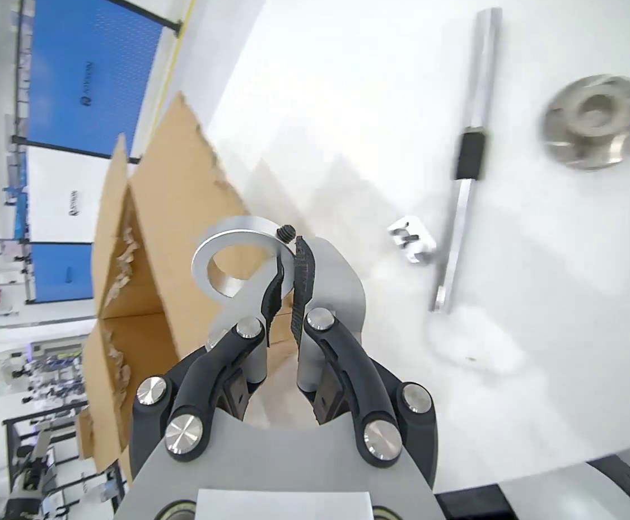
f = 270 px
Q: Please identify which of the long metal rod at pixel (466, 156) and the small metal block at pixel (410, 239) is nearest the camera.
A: The long metal rod.
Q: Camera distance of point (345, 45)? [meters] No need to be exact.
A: Approx. 0.28 meters.
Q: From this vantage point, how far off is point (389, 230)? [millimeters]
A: Approx. 251 millimeters.
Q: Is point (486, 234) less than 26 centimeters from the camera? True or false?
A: True.
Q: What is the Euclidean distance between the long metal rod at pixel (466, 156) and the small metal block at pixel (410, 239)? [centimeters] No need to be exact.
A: Approx. 8 centimeters.
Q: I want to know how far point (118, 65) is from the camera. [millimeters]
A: Approx. 2068 millimeters.
